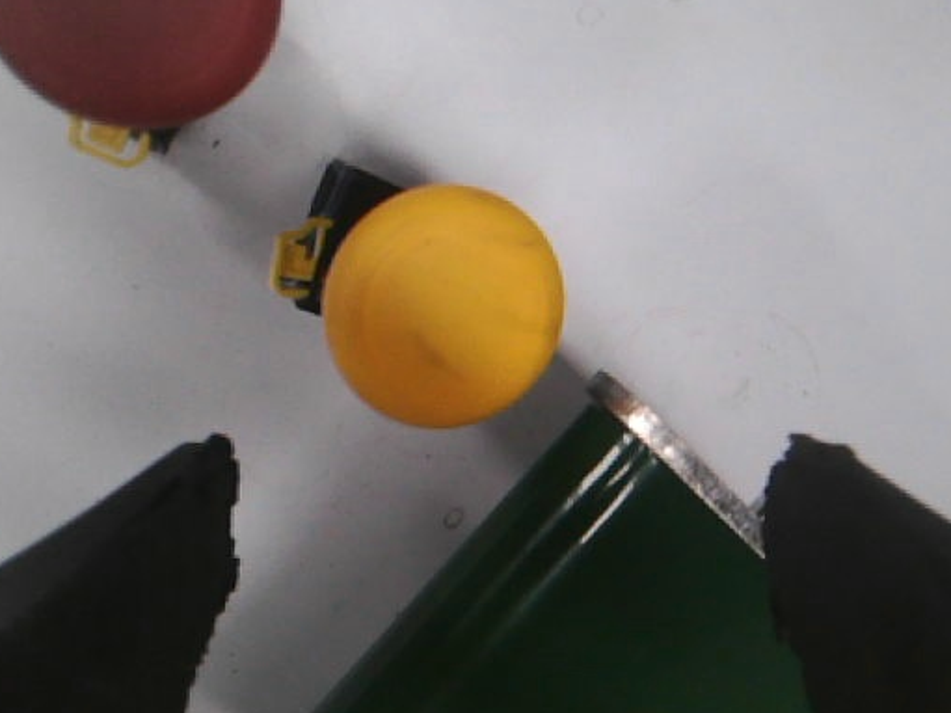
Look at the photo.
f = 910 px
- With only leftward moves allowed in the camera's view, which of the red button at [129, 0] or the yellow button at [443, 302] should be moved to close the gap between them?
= the yellow button
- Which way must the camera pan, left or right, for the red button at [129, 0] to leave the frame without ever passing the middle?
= right
